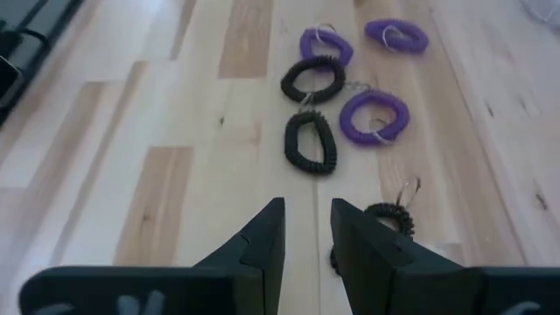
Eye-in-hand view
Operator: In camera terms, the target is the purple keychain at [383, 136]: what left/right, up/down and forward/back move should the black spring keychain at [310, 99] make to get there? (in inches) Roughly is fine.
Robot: right 2 in; down 1 in; back 1 in
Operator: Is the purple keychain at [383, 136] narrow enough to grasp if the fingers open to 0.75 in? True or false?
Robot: false
